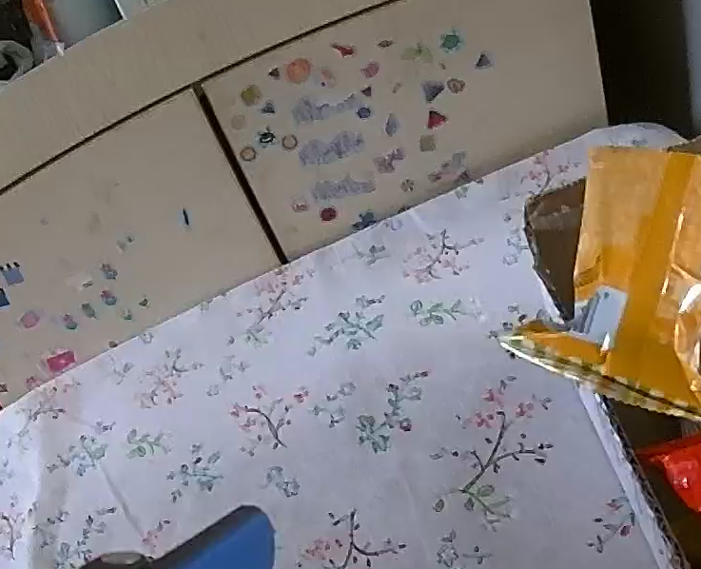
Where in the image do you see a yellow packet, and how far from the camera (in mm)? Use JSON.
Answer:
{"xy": [655, 270], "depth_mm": 222}

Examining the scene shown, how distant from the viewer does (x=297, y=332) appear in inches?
17.13

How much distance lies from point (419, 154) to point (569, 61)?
0.12m

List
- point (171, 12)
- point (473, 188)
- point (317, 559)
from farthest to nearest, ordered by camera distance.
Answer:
1. point (473, 188)
2. point (171, 12)
3. point (317, 559)

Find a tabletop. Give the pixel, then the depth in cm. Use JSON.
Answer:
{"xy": [340, 392], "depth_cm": 37.9}

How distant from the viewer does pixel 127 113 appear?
41.8 cm

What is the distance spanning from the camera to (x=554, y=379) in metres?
0.33

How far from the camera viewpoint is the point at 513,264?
0.41 m

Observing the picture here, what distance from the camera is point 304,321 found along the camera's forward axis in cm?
44.1

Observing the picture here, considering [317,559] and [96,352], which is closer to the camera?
[317,559]

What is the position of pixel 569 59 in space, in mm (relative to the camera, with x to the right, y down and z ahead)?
(145, -159, 457)

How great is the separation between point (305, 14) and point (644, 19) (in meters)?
0.28

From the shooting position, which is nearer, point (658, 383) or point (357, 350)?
point (658, 383)

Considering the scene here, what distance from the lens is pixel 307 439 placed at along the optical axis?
1.189 ft

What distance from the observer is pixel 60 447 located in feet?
1.45

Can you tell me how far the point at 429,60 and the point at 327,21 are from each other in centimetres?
7.2

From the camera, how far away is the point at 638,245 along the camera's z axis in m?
0.23

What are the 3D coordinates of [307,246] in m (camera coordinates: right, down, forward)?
(-0.031, -0.027, 0.500)

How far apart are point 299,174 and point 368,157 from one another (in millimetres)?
48
